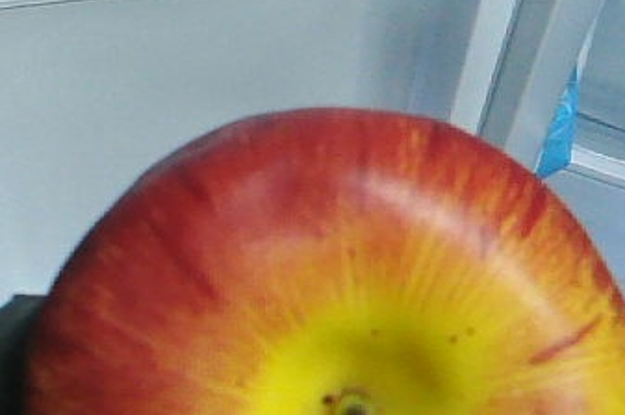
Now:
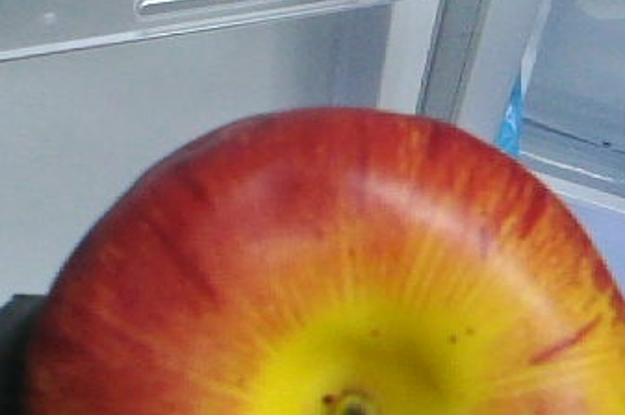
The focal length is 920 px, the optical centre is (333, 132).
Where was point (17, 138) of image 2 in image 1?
[124, 83]
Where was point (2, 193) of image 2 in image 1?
[105, 137]
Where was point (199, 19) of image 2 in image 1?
out of view
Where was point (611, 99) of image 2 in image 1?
out of view
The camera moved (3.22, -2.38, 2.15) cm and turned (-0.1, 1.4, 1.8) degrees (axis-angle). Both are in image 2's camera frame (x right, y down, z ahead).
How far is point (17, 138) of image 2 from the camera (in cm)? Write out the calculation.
In image 1: (124, 83)
Lens distortion: small
Without the rotation = (124, 83) rotated by (0.1, -1.4, -1.8) degrees = (99, 88)
Disparity in x = 99 - 17 = 82 px
Pixels from centre = 99 - 333 = -234 px
Depth = (focal length * move right - pixels from centre * move ahead) / disparity = (920 * 3.22 - (-234) * 2.15) / 82 = (2962.4 - (-503.1)) / 82 = 3465.5 / 82 = 42.3 cm
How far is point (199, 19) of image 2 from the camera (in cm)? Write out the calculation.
In image 1: out of view, so can't triangulate
Estimated depth ~ 30.8 cm
